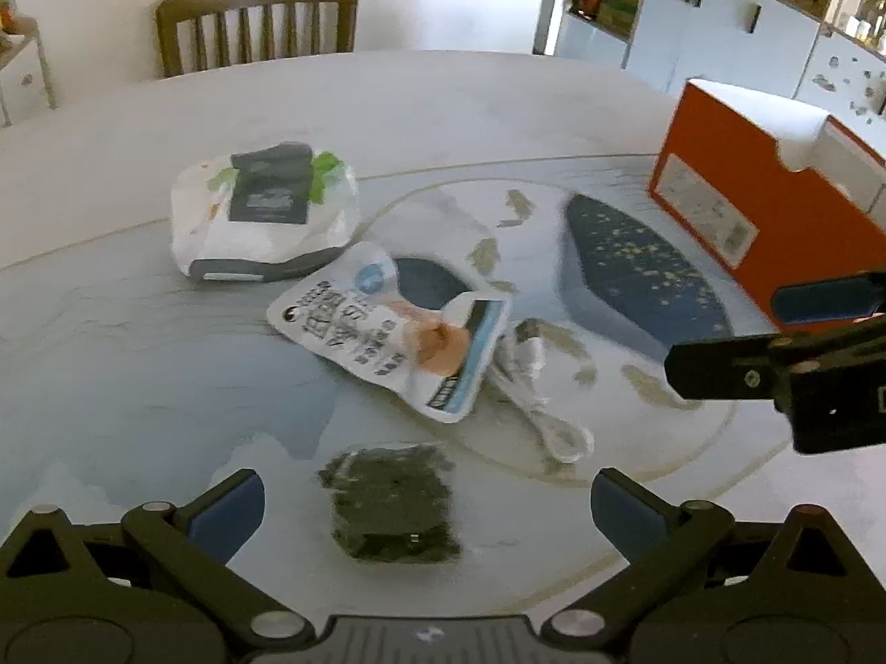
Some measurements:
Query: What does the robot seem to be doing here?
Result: It seems to be picking up small items from the table, perhaps to put them in the open box.
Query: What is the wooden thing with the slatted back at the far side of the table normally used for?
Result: It is a chair, normally used for sitting on.
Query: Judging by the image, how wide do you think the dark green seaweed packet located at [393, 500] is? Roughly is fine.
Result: ~40 mm
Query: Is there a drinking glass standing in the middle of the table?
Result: No, there is no drinking glass there.
